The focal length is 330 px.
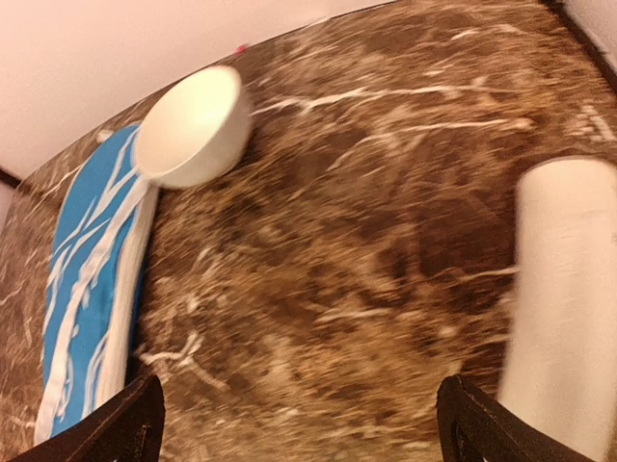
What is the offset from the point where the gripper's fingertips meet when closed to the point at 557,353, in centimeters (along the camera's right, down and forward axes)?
(11.1, 0.1, 1.3)

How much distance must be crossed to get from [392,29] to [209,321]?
1.107ft

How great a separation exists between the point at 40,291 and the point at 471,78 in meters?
0.607

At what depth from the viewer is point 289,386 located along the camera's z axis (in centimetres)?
20.6

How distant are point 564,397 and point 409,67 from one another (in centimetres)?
28.1

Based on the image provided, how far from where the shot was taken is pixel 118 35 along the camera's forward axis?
372mm

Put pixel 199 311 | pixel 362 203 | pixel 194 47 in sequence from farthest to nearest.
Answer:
pixel 194 47 → pixel 199 311 → pixel 362 203

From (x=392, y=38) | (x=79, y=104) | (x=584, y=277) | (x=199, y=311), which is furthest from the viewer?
(x=79, y=104)

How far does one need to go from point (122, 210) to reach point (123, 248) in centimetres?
4.3

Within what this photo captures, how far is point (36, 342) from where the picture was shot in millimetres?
356

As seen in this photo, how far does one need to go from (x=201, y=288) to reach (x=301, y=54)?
26.9cm

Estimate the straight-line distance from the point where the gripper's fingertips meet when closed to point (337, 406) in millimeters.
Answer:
115

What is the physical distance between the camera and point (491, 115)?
219 millimetres

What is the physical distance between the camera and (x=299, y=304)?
227mm

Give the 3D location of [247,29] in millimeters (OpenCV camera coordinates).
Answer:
(-72, -277, 391)

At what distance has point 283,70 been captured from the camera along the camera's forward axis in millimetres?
334

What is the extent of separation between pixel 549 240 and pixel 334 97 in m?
0.224

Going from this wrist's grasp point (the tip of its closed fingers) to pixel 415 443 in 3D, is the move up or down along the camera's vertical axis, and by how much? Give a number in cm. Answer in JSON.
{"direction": "down", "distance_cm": 7.4}

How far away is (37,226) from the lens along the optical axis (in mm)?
477

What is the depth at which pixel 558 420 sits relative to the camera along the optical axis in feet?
0.305

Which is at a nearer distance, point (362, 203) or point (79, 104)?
point (362, 203)

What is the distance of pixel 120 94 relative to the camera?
479mm

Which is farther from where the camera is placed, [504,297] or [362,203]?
[362,203]

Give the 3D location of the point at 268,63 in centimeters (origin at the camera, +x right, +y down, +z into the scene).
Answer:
(-3.6, -19.7, 35.1)

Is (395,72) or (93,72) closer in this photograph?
(395,72)

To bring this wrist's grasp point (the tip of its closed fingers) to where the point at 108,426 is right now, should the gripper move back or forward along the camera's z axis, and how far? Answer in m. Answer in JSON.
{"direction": "back", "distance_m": 0.031}

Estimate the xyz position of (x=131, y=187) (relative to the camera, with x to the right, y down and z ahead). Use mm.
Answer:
(-174, -46, 311)
